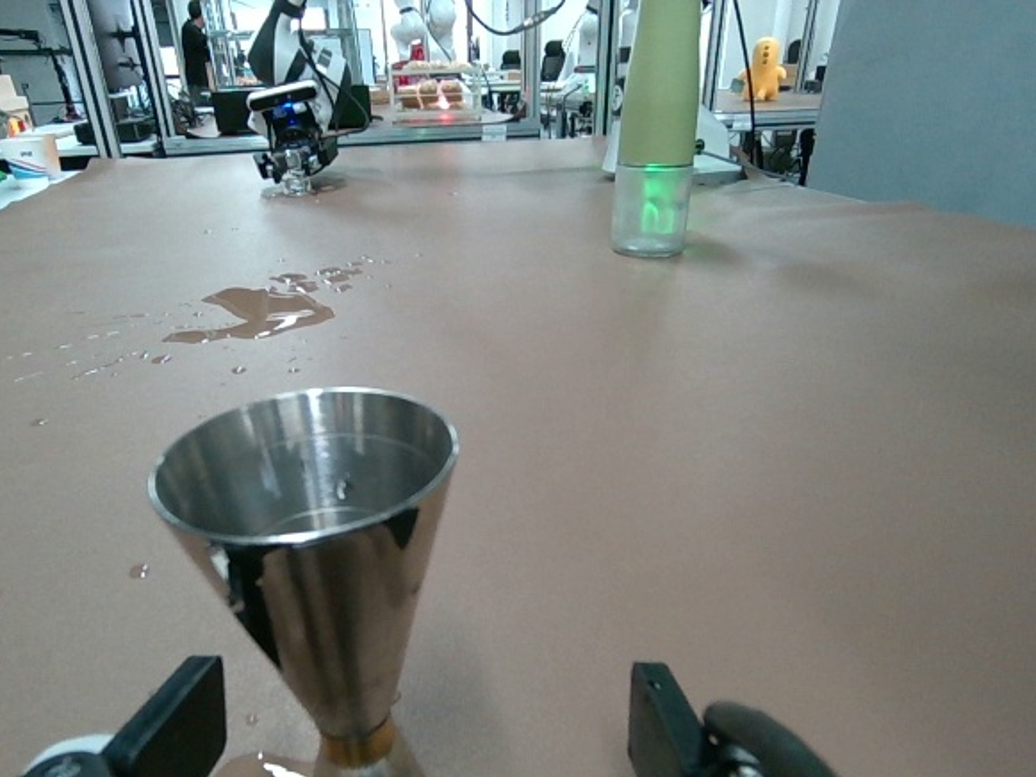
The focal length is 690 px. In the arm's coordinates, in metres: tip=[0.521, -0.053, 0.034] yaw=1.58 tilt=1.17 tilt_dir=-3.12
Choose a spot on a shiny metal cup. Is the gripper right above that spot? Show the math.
Shiny metal cup: at (305, 498)
Going straight down, the gripper lands at: (427, 696)
Error right in the image ≈ -0.018 m
Error up in the image ≈ -0.005 m, ignoring height (the point only appears above the landing spot because of the viewpoint)
Image right, in the arm's axes = (cos(yaw), sin(yaw)) = (cos(1.58), sin(1.58)) = (-0.009, 1.000)
Image up, in the arm's axes = (-sin(yaw), cos(yaw)) = (-1.000, -0.009)
Move = error right × image right + error up × image up = -0.018 × (-0.009, 1.000) + (-0.005) × (-1.000, -0.009) = (0.005, -0.018) m
Goal = tip + move = (0.521, -0.053) + (0.005, -0.018) = (0.526, -0.071) m
Distance to move = √(0.005² + (-0.018)²) = 0.019 m
Lined up (within 0.02 m)? 0.019 < 0.02, so yes
